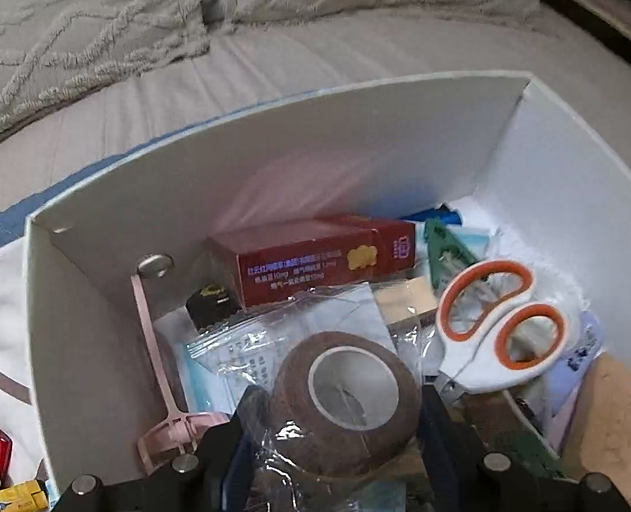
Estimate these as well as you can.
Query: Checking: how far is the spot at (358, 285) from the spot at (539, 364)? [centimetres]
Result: Around 8.6 centimetres
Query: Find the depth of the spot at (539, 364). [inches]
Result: Around 4.8 inches
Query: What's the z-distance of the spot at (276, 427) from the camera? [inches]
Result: Around 3.9 inches
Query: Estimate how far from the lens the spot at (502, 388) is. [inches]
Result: Around 5.0 inches
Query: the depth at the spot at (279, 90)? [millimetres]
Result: Around 351 millimetres
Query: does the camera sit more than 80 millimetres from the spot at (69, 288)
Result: Yes
